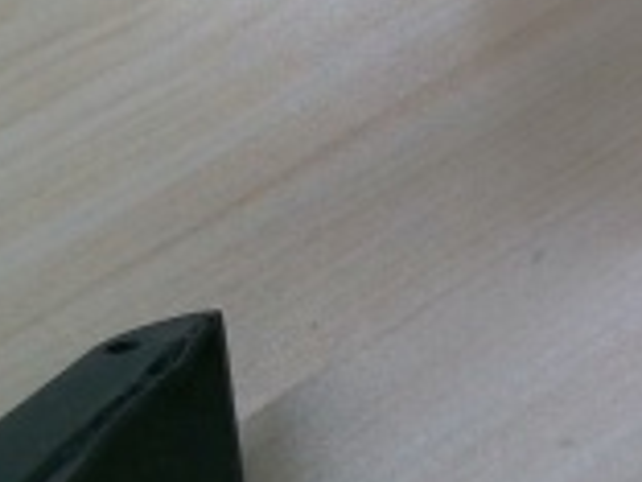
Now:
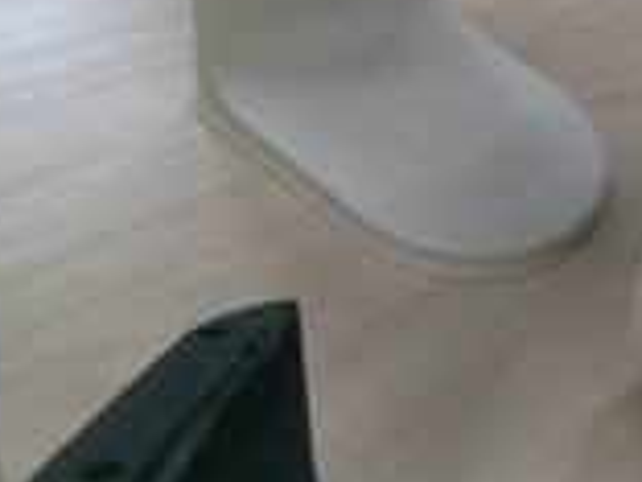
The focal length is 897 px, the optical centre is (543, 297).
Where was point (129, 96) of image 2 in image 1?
out of view
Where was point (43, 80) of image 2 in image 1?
out of view
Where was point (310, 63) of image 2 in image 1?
out of view
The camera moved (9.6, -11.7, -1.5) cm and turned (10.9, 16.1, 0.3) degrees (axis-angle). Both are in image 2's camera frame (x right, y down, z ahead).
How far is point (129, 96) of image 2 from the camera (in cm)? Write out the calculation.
Match in image 1: out of view, so can't triangulate
Estimated depth ~ 28.6 cm
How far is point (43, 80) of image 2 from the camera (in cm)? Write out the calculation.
Match in image 1: out of view, so can't triangulate
Estimated depth ~ 28.1 cm
